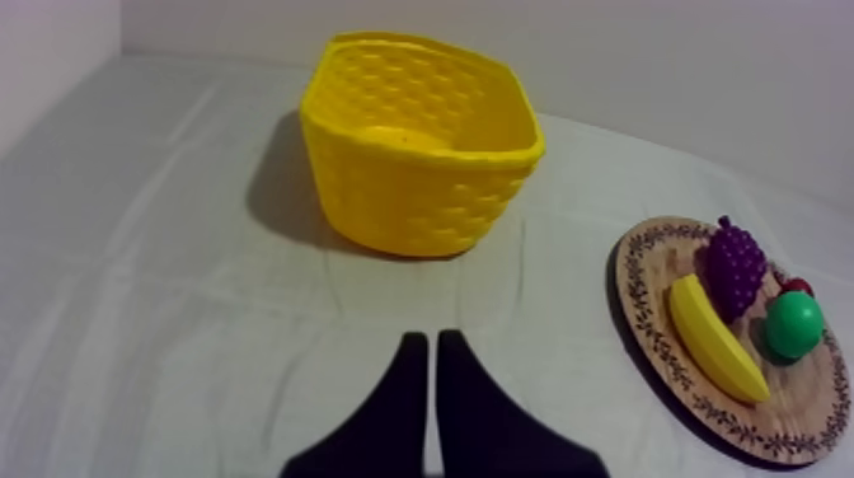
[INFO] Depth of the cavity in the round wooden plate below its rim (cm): 1.2
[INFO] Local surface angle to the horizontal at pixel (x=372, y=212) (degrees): 81
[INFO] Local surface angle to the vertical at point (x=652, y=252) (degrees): 84
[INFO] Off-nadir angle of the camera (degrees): 49
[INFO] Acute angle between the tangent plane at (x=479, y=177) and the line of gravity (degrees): 8
